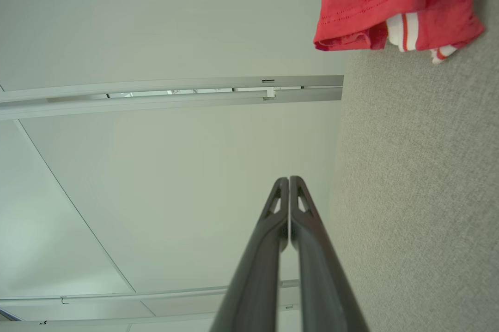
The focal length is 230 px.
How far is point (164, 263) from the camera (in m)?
0.98
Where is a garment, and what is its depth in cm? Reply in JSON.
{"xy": [436, 26], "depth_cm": 13.3}
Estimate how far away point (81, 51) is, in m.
0.55
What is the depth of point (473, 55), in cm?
13.2
